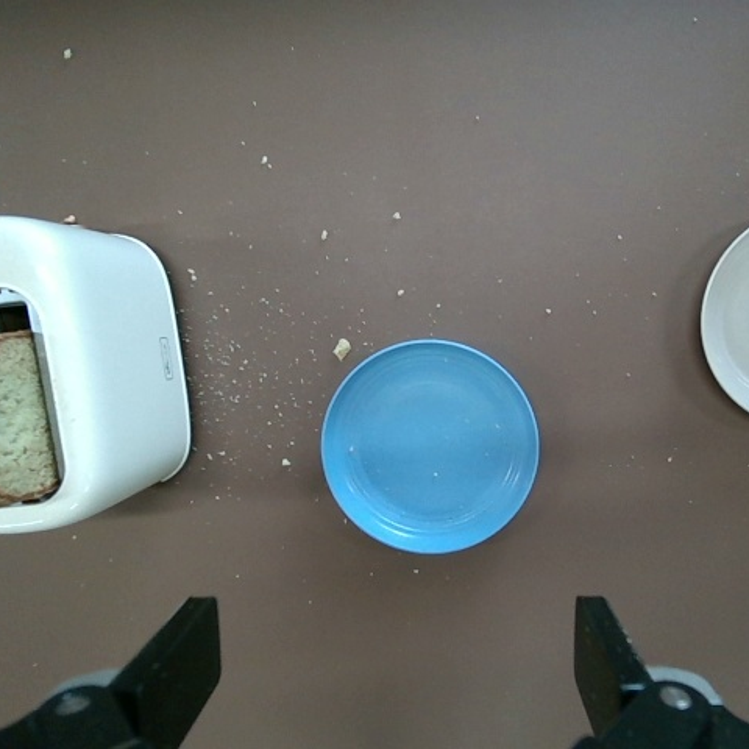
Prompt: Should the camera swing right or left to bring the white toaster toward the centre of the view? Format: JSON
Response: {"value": "left"}

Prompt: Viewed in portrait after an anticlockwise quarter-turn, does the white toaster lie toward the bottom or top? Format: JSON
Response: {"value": "bottom"}

